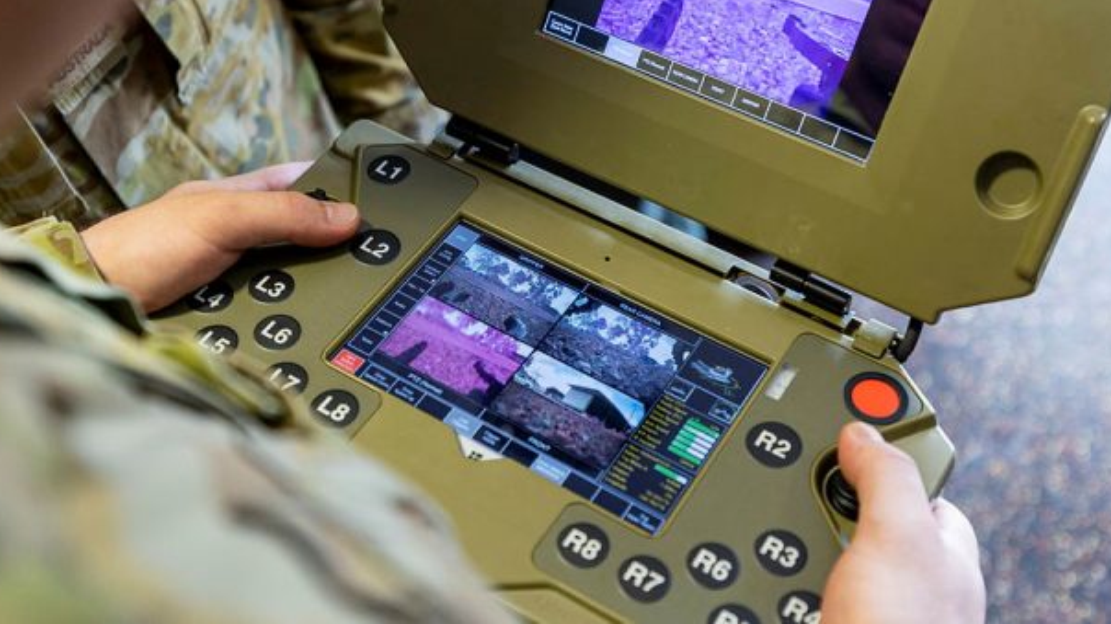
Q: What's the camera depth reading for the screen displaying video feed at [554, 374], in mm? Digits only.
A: 969
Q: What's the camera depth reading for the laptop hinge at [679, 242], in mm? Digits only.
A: 1032
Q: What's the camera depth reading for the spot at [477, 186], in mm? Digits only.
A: 1052
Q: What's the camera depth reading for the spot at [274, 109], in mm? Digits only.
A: 1301
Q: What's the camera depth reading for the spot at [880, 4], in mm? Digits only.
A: 969
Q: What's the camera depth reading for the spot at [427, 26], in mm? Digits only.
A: 1064
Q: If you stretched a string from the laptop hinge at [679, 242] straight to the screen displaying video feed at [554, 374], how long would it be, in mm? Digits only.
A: 102
